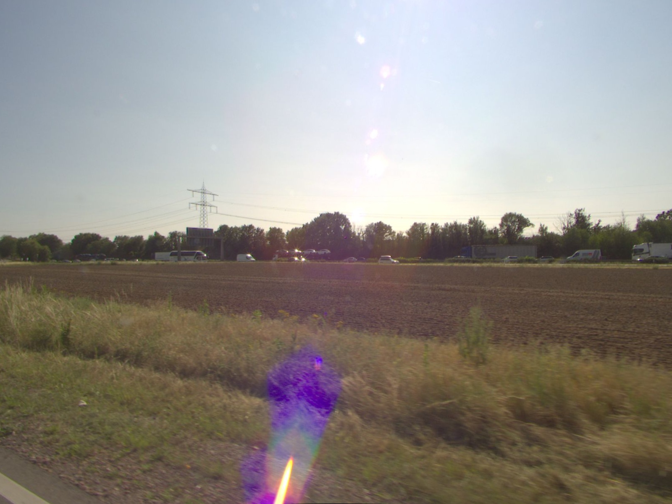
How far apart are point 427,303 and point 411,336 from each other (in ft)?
21.5

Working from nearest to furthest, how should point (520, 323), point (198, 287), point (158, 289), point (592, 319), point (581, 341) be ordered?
point (581, 341) → point (520, 323) → point (592, 319) → point (158, 289) → point (198, 287)

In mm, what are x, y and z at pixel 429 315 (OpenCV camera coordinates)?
(2859, 1859, 12533)

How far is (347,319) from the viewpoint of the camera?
11.6 metres

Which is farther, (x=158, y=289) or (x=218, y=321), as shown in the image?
(x=158, y=289)

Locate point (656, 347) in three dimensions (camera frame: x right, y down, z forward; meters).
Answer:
(6.70, 1.92, 8.61)

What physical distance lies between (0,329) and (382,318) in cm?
910

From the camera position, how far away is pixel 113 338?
281 inches

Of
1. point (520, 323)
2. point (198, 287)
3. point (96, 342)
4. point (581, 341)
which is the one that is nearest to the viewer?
point (96, 342)

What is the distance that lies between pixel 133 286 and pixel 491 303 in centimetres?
1955

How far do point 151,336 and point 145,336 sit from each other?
0.43 metres

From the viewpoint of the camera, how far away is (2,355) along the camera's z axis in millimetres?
6618

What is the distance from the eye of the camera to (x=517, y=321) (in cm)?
1155

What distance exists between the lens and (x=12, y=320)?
873cm

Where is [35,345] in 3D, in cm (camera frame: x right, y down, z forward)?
(-570, 171, 778)

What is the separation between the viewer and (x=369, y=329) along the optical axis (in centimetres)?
1011

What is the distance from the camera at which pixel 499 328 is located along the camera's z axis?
10.4 metres

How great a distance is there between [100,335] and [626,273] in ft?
180

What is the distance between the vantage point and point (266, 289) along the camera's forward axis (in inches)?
863

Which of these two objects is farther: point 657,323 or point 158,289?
point 158,289

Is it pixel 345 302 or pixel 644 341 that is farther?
pixel 345 302

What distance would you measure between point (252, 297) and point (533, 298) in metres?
12.5

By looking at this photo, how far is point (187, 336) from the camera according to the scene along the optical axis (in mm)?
6638
